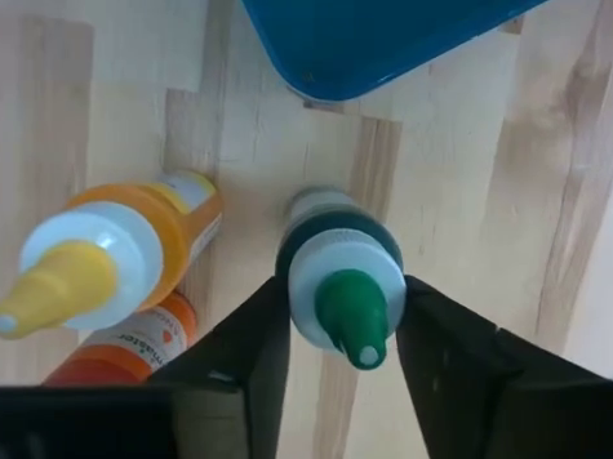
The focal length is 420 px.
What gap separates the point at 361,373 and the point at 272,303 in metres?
0.13

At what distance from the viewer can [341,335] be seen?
83mm

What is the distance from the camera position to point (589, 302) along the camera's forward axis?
0.20 meters

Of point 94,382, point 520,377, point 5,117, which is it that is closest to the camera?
point 520,377

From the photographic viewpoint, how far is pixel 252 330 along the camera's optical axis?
7.4 cm

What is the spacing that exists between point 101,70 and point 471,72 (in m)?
0.15

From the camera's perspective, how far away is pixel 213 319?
193 mm

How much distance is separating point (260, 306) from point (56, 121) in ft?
0.46

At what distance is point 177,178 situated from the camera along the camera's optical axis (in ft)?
0.52

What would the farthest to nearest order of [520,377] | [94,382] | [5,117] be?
[5,117]
[94,382]
[520,377]

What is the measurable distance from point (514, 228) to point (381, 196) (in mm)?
64

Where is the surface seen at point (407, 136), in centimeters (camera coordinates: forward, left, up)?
(18.2, -4.4, 4.0)

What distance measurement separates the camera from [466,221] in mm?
191

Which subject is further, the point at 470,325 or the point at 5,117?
the point at 5,117

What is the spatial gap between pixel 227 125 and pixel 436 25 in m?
0.10

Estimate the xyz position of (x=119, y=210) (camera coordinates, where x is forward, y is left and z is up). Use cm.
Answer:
(9.7, 4.3, 0.4)

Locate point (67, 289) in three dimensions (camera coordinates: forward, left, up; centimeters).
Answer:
(7.9, 4.5, -1.1)

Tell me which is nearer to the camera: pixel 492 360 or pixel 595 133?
pixel 492 360

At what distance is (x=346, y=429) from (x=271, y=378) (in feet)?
0.50

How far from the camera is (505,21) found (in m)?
0.17

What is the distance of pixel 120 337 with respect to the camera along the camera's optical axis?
139 millimetres

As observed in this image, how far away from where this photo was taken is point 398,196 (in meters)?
0.19
